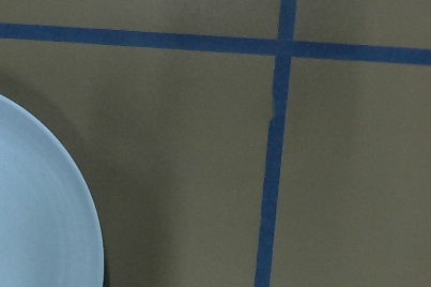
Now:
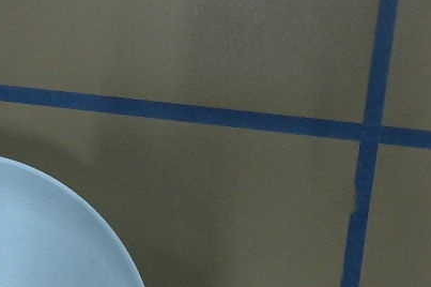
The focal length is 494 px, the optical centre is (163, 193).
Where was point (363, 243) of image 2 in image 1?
[281, 146]
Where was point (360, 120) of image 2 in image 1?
[275, 36]
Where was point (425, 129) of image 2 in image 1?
[331, 42]
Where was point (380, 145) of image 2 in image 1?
[292, 58]
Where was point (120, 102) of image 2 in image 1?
[62, 31]
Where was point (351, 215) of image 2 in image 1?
[270, 122]
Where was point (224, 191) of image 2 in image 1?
[158, 106]
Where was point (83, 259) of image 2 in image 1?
[35, 172]
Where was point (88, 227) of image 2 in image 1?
[36, 141]
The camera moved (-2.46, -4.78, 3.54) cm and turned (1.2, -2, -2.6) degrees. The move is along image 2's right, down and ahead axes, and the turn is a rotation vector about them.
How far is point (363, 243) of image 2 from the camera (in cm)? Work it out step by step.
Match in image 1: (281, 146)
Lens distortion: small
Without the rotation = (281, 146) rotated by (-1.2, 2, 2.6) degrees = (301, 162)
Shift in y = 162 − 243 = -81 px
Pixels from centre = 162 − 193 = -31 px
Depth = (focal length × move down − pixels from centre × move ahead) / shift = (494 × (-4.78) − (-31) × 3.54) / (-81) = (-2361.32 − (-109.74)) / (-81) = -2251.58 / (-81) = 27.8 cm
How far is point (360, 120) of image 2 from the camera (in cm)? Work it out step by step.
Match in image 1: (275, 36)
Lens distortion: small
Without the rotation = (275, 36) rotated by (-1.2, 2, 2.6) degrees = (299, 52)
Shift in y = 52 − 120 = -68 px
Pixels from centre = 52 − 193 = -141 px
Depth = (focal length × move down − pixels from centre × move ahead) / shift = (494 × (-4.78) − (-141) × 3.54) / (-68) = (-2361.32 − (-499.14)) / (-68) = -1862.18 / (-68) = 27.4 cm
